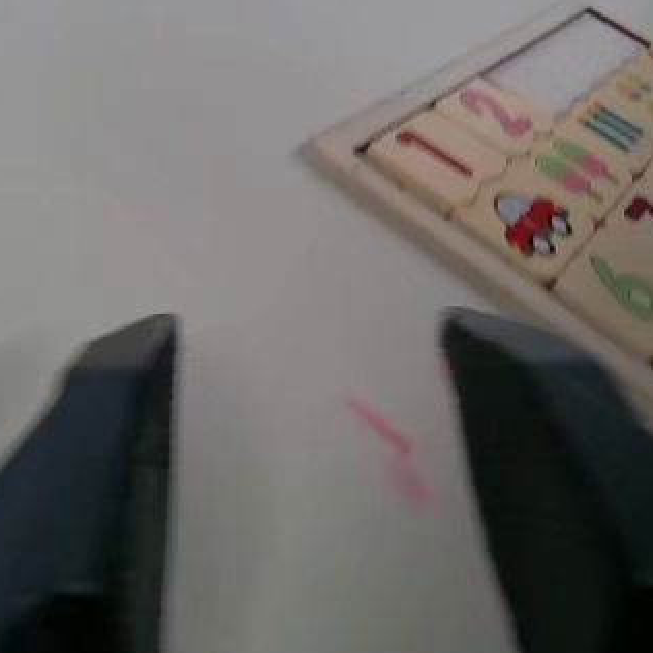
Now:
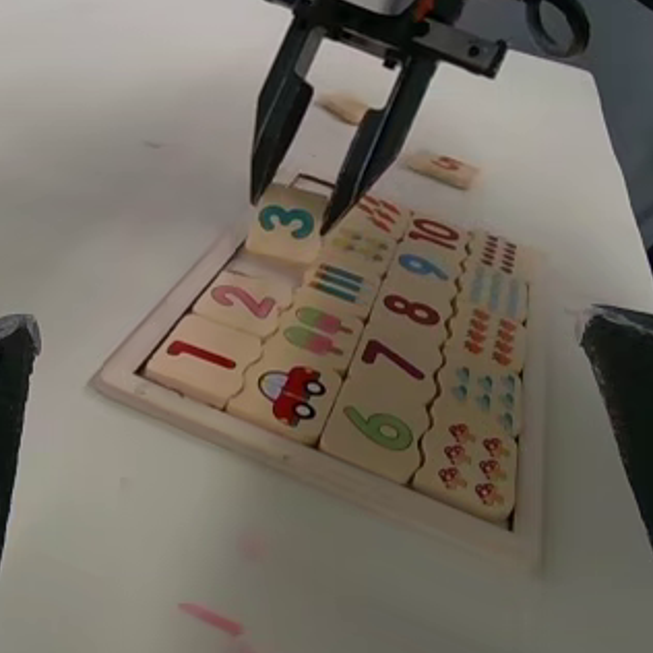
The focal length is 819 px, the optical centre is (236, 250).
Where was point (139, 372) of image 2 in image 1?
[360, 151]
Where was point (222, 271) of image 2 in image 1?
[477, 77]
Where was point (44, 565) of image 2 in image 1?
[207, 310]
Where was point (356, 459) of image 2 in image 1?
[595, 315]
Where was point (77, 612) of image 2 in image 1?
[232, 370]
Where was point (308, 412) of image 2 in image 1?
[547, 249]
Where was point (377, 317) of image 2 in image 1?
[651, 175]
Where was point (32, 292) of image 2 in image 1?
[259, 43]
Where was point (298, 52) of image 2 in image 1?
moved
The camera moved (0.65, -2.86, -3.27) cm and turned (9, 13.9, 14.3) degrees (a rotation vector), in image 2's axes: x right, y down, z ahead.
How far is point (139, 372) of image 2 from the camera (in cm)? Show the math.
Match in image 1: (360, 151)
Lens distortion: small
With the camera's turn undone = (360, 151) rotated by (-9, -13.9, -14.3) degrees = (150, 277)
Shift in y = 277 - 372 = -95 px
Pixels from centre = 277 - 250 = 27 px
Depth = (focal length × move down - pixels from centre × move ahead) / shift = (819 × (-2.86) - 27 × (-3.27)) / (-95) = (-2342.34 - (-88.29)) / (-95) = -2254.05 / (-95) = 23.7 cm
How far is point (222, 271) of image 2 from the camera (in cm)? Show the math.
Match in image 1: (477, 77)
Lens distortion: small
With the camera's turn undone = (477, 77) rotated by (-9, -13.9, -14.3) degrees = (239, 184)
Shift in y = 184 - 271 = -87 px
Pixels from centre = 184 - 250 = -66 px
Depth = (focal length × move down - pixels from centre × move ahead) / shift = (819 × (-2.86) - (-66) × (-3.27)) / (-87) = (-2342.34 - 215.82) / (-87) = -2558.16 / (-87) = 29.4 cm
